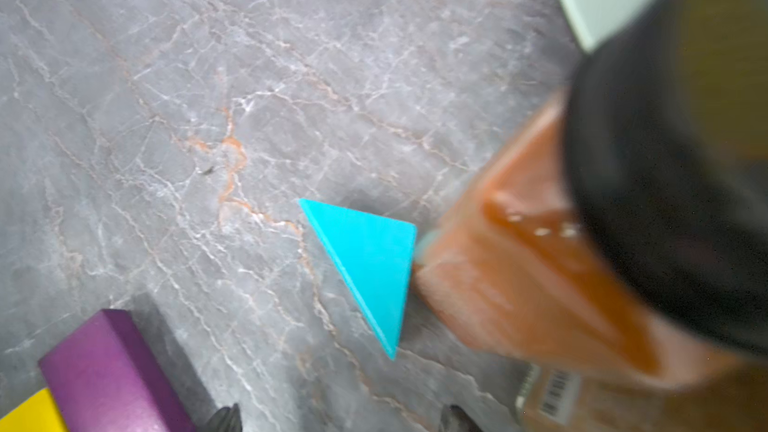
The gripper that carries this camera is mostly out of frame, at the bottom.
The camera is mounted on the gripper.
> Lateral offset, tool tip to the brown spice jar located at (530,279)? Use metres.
right by 0.031
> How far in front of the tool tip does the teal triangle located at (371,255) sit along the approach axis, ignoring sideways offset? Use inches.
1.1
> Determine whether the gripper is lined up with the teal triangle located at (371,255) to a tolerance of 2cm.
No.
